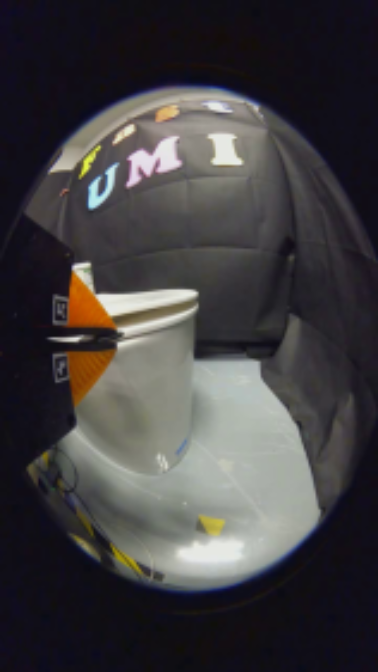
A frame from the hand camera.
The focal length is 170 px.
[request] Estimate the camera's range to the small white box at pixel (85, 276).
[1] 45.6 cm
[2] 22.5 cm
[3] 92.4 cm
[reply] [1]
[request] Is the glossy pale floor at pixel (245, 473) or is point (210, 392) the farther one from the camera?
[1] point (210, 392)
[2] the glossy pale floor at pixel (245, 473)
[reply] [1]
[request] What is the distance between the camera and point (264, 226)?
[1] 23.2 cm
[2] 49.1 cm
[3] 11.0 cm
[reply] [2]
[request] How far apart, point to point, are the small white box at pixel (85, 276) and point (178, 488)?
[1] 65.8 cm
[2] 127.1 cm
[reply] [1]
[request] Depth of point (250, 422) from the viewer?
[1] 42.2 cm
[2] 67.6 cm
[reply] [1]
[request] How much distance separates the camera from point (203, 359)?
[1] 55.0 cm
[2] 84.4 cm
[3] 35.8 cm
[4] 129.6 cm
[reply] [2]
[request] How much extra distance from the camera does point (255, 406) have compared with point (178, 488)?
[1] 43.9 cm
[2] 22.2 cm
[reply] [2]
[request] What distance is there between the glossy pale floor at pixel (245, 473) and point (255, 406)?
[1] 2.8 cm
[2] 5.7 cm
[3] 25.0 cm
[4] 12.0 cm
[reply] [3]
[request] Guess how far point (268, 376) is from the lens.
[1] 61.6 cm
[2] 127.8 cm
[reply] [1]
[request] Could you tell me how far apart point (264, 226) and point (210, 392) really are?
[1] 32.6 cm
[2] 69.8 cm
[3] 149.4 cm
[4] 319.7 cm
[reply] [2]
